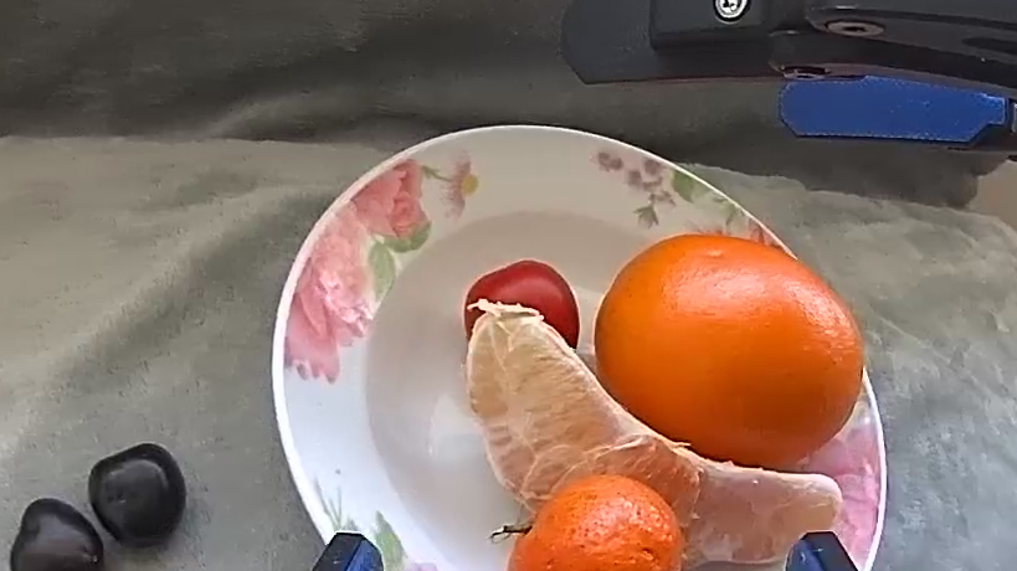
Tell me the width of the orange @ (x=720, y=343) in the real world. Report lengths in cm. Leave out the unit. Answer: 7.4
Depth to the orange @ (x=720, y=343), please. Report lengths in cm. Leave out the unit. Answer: 18.8
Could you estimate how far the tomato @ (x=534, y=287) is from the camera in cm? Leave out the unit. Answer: 20.8
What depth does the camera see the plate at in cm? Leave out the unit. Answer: 18.4
